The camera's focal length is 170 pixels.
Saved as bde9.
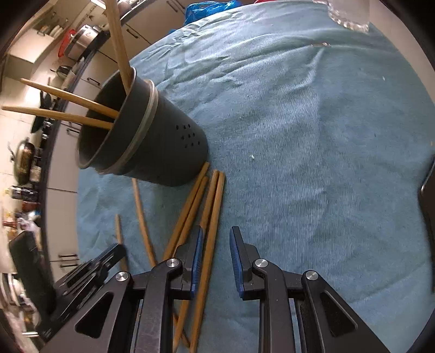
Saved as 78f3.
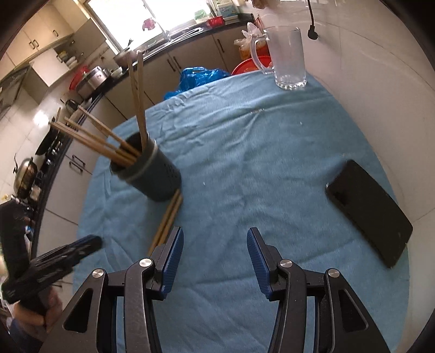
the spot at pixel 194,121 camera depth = 35.6 centimeters
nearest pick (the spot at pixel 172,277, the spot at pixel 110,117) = the spot at pixel 172,277
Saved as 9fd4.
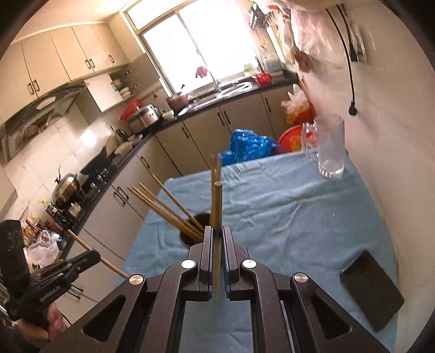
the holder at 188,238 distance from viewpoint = 31.5 centimeters
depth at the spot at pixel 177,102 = 161.3 centimeters
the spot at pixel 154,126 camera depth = 158.0 centimeters
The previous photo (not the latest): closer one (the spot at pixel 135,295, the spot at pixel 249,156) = the spot at pixel 135,295
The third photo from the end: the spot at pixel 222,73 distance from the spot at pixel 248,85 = 4.3 centimeters
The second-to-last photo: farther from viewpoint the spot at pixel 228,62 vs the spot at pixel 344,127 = the spot at pixel 228,62
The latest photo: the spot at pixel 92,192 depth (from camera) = 98.7 centimeters
